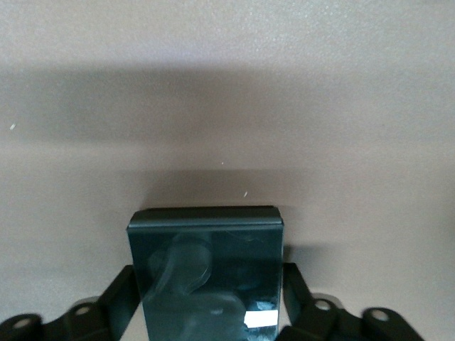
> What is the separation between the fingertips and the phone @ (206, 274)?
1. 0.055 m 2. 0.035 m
2. 0.035 m
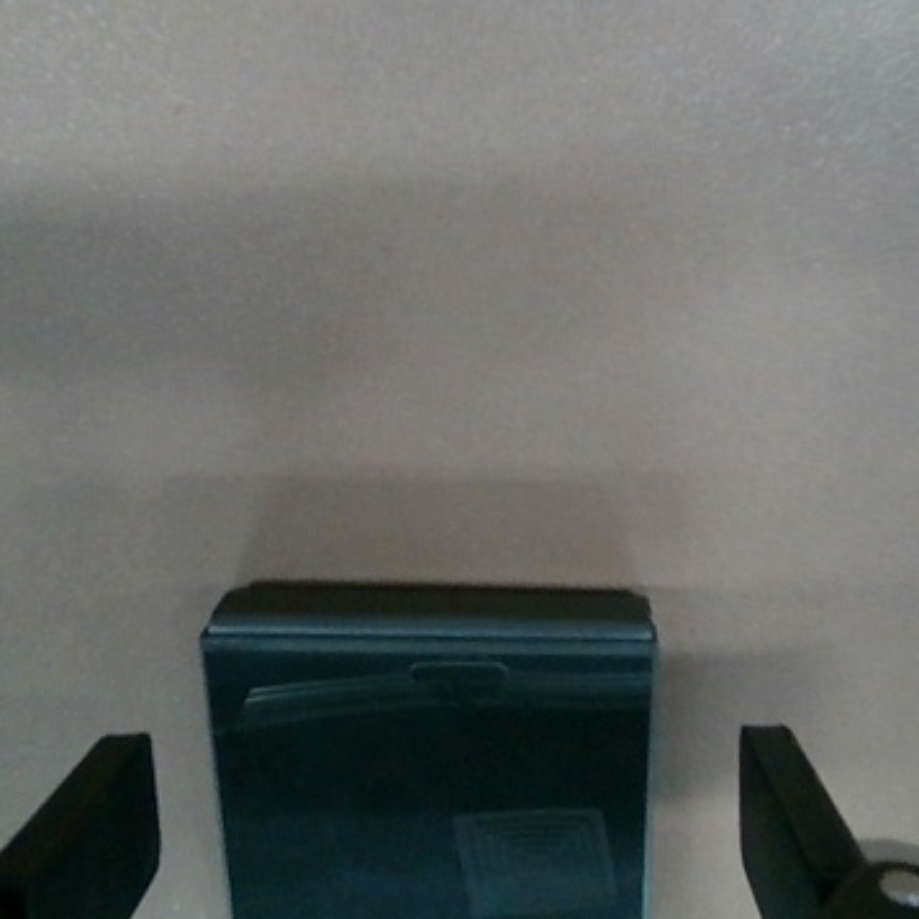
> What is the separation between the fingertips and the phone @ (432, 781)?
0.006 m.
